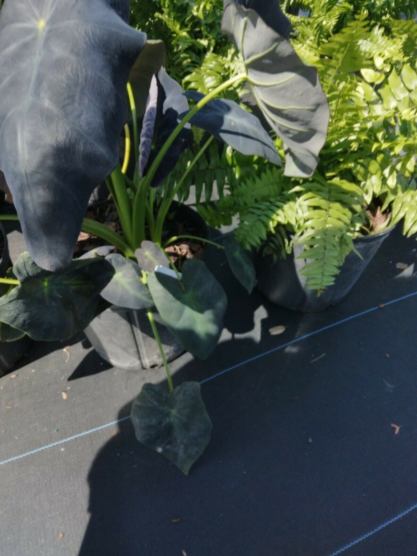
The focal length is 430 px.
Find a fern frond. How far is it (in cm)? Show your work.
Pixel: (327, 228)
Opposite edges: (318, 293), (335, 179)
Apparent span = √((335 - 318)² + (293 - 179)²) = 115 px
Real span ≈ 20.8 cm
Distance from the camera = focal length × real span / apparent span = 430 × 20.8 / 115 = 77.8 cm
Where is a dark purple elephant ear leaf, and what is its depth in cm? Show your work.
Pixel: (162, 126)
Opposite edges: (155, 186), (165, 72)
Apparent span = √((165 - 155)² + (186 - 72)²) = 114 px
Real span ≈ 20.6 cm
Distance from the camera = focal length × real span / apparent span = 430 × 20.6 / 114 = 77.7 cm
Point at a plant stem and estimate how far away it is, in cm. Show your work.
Pixel: (164, 150)
Opposite edges: (135, 245), (241, 73)
Apparent span = √((241 - 135)² + (245 - 73)²) = 202 px
Real span ≈ 33.3 cm
Distance from the camera = focal length × real span / apparent span = 430 × 33.3 / 202 = 70.9 cm
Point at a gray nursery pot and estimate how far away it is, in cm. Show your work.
Pixel: (136, 326)
Opposite edges: (115, 366), (199, 214)
Apparent span = √((199 - 115)² + (366 - 214)²) = 174 px
Real span ≈ 35.3 cm
Distance from the camera = focal length × real span / apparent span = 430 × 35.3 / 174 = 87.2 cm
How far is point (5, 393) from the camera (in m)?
0.920
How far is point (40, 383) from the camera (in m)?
0.934
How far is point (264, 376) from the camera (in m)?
0.944
